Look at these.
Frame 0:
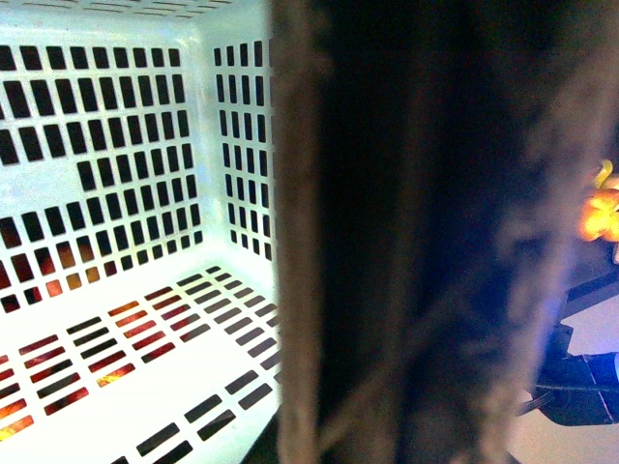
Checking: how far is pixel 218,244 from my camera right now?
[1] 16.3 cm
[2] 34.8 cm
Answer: [2] 34.8 cm
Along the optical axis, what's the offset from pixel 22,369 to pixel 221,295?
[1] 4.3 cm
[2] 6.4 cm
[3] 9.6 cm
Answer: [2] 6.4 cm
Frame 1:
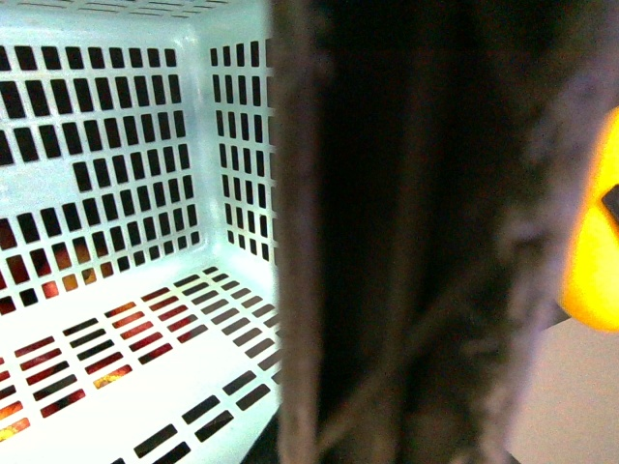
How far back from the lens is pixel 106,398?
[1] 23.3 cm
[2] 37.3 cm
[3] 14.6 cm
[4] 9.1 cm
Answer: [1] 23.3 cm
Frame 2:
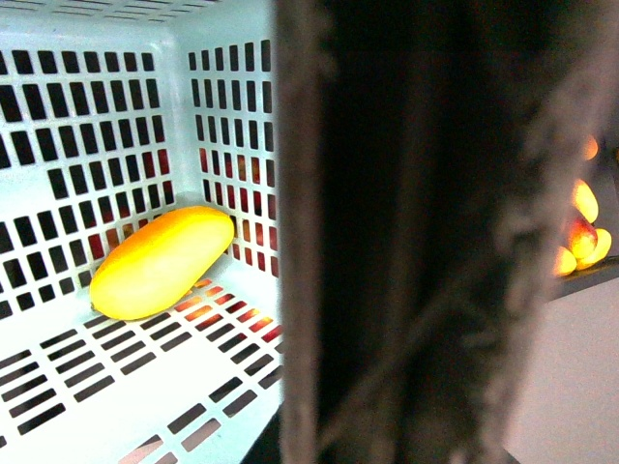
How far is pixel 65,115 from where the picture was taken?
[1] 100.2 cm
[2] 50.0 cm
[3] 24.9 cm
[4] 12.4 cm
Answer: [3] 24.9 cm
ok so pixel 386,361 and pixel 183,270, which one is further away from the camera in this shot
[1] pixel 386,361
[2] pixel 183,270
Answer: [2] pixel 183,270
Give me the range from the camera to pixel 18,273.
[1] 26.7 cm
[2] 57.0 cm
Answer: [1] 26.7 cm
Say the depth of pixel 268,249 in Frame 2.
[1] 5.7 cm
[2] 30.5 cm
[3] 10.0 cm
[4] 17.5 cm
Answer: [2] 30.5 cm
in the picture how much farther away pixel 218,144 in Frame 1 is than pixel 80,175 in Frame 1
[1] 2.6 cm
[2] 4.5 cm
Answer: [2] 4.5 cm
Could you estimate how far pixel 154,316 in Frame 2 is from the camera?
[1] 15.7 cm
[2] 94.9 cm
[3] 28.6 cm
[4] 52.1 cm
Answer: [3] 28.6 cm
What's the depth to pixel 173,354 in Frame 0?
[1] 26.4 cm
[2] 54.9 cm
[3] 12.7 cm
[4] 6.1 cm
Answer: [1] 26.4 cm
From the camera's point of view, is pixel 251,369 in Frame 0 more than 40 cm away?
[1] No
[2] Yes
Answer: [1] No
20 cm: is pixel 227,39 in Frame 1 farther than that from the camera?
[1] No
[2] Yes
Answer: [2] Yes
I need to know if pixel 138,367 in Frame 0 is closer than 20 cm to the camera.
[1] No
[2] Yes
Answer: [1] No
